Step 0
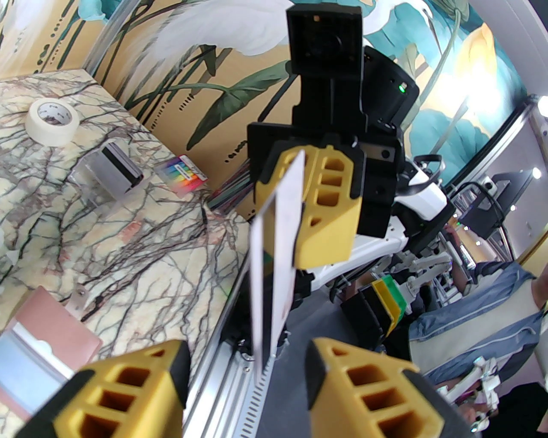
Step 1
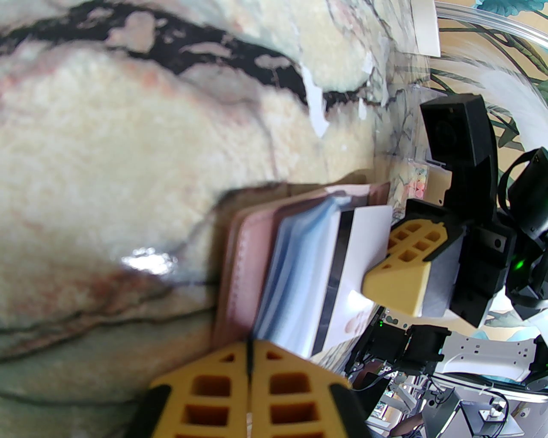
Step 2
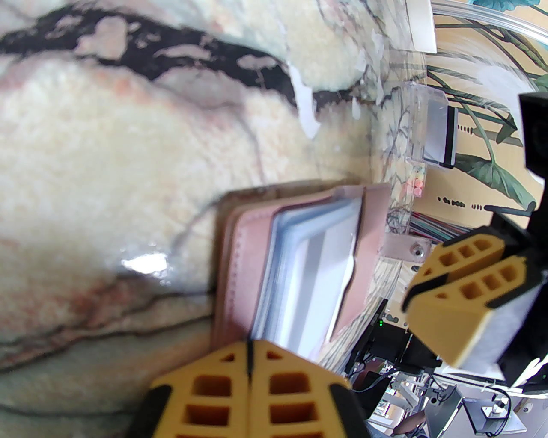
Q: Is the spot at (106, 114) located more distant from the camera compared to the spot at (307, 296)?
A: nope
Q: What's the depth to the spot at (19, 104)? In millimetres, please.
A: approximately 30 mm
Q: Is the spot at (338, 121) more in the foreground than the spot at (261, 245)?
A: nope
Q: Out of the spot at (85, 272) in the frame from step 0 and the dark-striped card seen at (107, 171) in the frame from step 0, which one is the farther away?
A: the dark-striped card seen at (107, 171) in the frame from step 0
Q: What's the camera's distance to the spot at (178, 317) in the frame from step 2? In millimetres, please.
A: approximately 69 mm
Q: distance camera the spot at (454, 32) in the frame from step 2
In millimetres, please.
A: approximately 466 mm
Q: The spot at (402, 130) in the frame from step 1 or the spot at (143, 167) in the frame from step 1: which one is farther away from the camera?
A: the spot at (402, 130) in the frame from step 1
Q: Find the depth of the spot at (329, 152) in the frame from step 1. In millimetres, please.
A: approximately 114 mm
